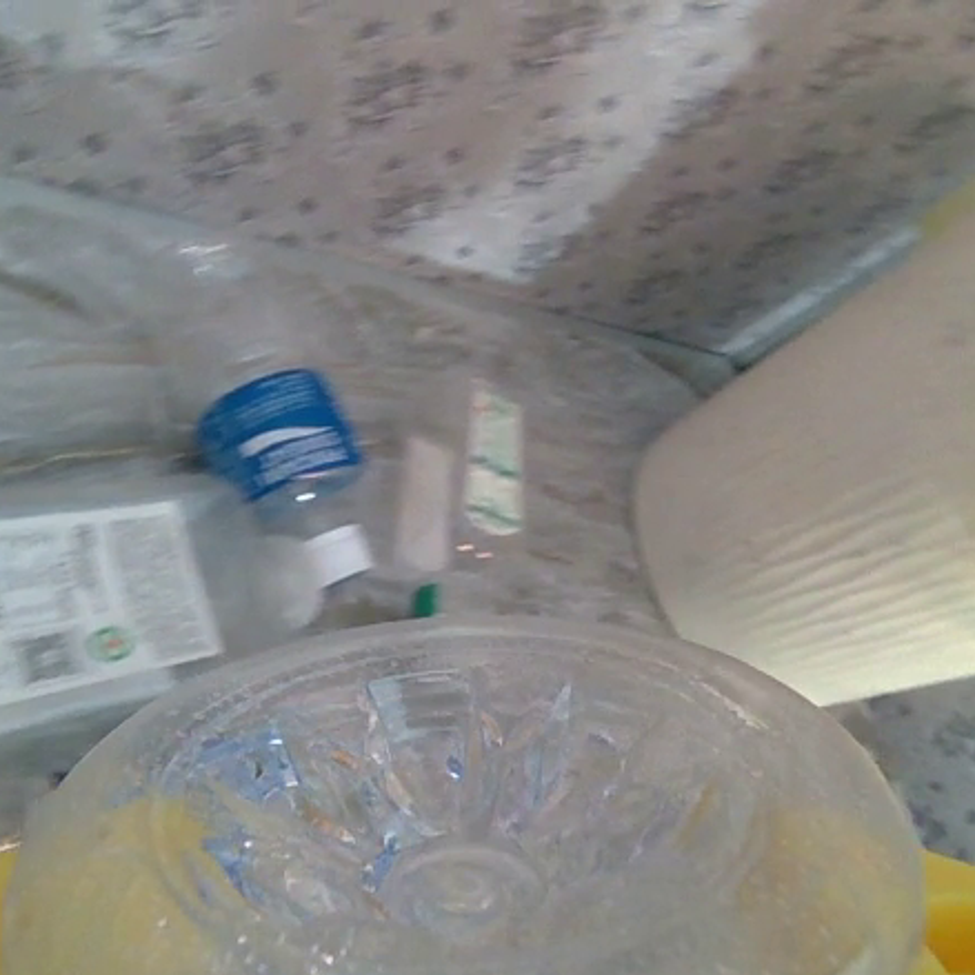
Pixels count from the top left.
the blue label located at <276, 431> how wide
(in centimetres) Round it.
6
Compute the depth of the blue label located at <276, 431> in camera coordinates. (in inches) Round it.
14
